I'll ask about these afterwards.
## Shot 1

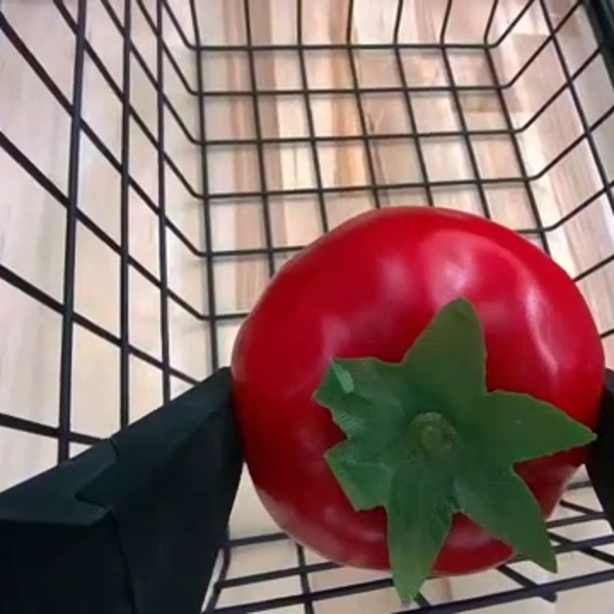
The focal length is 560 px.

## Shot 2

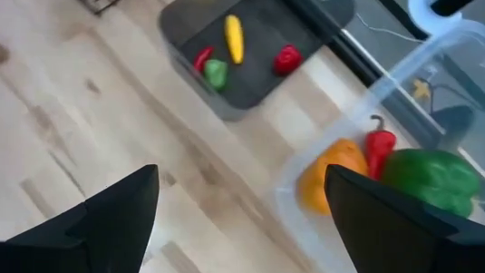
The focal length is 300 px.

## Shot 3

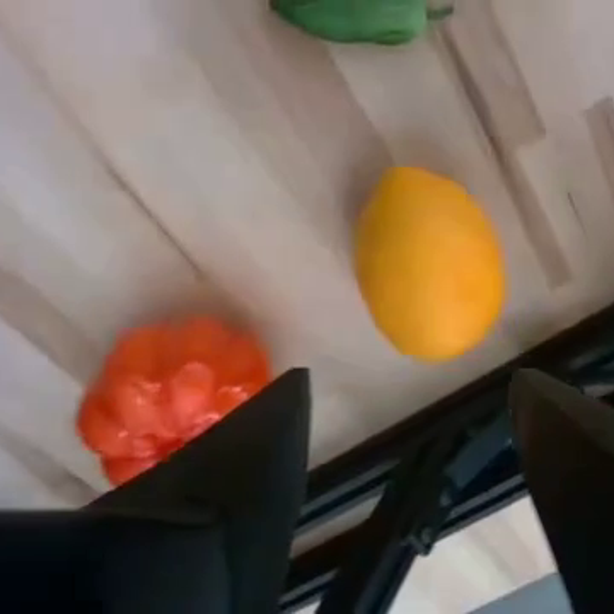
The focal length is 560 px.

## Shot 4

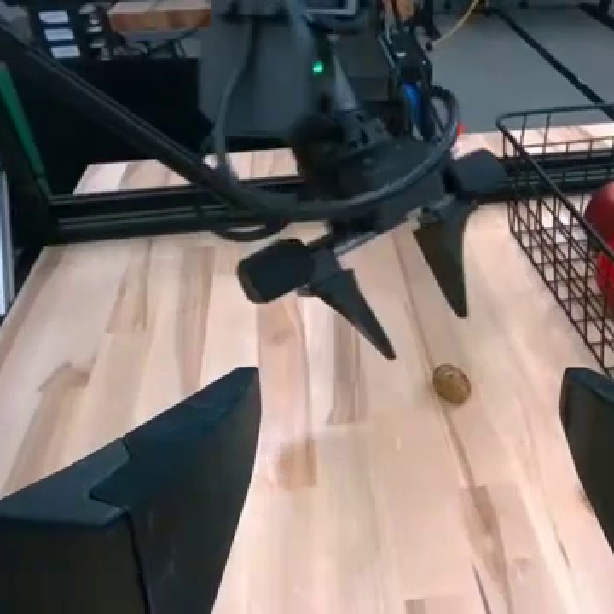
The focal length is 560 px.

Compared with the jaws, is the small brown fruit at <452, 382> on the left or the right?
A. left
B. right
B
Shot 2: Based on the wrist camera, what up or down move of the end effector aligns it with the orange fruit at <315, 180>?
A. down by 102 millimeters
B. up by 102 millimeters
A
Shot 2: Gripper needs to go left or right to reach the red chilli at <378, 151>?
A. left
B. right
B
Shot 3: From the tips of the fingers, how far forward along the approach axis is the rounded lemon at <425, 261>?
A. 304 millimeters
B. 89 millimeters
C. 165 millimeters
B
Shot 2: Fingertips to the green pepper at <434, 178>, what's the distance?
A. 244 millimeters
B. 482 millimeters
A
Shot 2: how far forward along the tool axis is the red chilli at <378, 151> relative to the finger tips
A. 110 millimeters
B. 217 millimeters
B
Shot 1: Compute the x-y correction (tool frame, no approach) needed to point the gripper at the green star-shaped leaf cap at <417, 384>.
Left by 4 millimeters / up by 15 millimeters.
